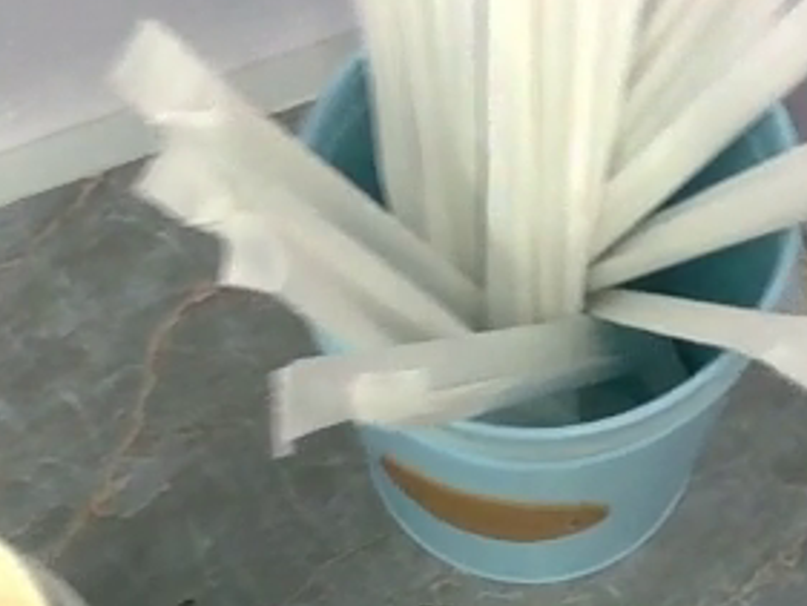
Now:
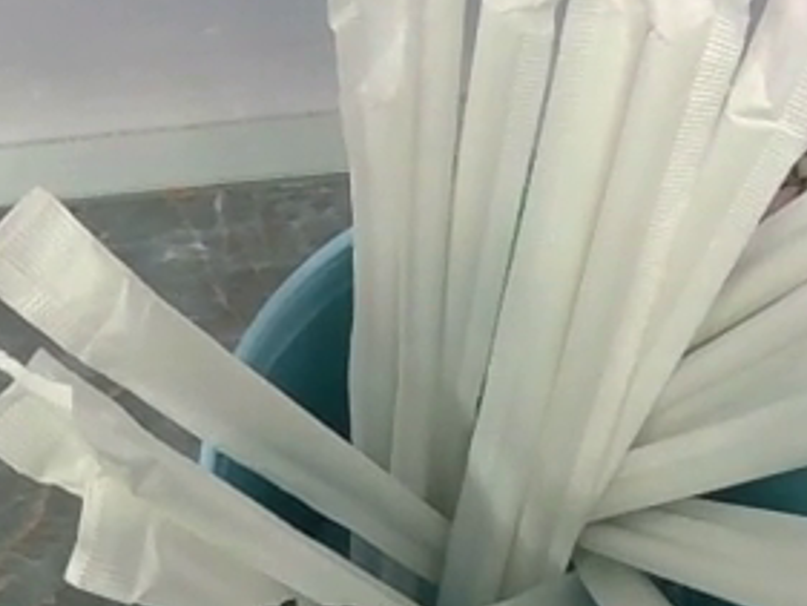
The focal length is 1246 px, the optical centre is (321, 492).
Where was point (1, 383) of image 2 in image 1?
[82, 325]
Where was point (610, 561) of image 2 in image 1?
[612, 289]
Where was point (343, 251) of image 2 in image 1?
[357, 67]
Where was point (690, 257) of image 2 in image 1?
out of view
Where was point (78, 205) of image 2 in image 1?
[112, 168]
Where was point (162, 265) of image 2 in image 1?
hidden
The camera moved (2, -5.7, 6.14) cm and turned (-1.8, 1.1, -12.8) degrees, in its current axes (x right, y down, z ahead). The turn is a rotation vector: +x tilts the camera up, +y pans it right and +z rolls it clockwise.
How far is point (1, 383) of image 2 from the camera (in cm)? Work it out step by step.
Match in image 1: (82, 325)
Lens distortion: small
Without the rotation = (82, 325) rotated by (1.8, -1.1, 12.8) degrees = (104, 233)
Disparity in y = 233 − 383 = -150 px
Pixels from centre = 233 − 492 = -259 px
Depth = (focal length × move down − pixels from centre × move ahead) ÷ disparity = (1246 × (-5.7) − (-259) × 6.14) ÷ (-150) = (-7102.2 − (-1590.26)) ÷ (-150) = -5511.94 ÷ (-150) = 36.7 cm
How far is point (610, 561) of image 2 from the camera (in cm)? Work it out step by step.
Match in image 1: (612, 289)
Lens distortion: small
Without the rotation = (612, 289) rotated by (1.8, -1.1, 12.8) degrees = (630, 317)
Disparity in y = 317 − 561 = -244 px
Pixels from centre = 317 − 492 = -175 px
Depth = (focal length × move down − pixels from centre × move ahead) ÷ disparity = (1246 × (-5.7) − (-175) × 6.14) ÷ (-244) = (-7102.2 − (-1074.5)) ÷ (-244) = -6027.7 ÷ (-244) = 24.7 cm
